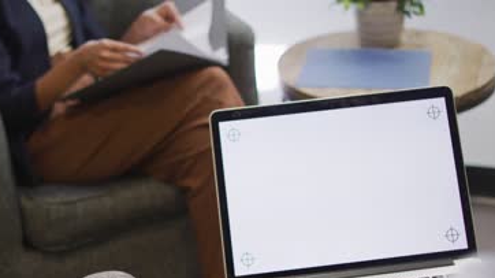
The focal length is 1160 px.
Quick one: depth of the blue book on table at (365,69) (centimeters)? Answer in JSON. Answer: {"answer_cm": 252.3}
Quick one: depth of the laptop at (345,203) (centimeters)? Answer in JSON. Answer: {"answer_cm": 185.7}
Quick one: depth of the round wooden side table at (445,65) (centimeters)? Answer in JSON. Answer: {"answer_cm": 253.2}
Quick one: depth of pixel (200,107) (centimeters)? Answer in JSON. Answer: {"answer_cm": 245.3}
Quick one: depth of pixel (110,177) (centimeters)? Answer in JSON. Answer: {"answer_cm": 247.8}
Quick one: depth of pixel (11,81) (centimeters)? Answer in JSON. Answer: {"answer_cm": 246.3}
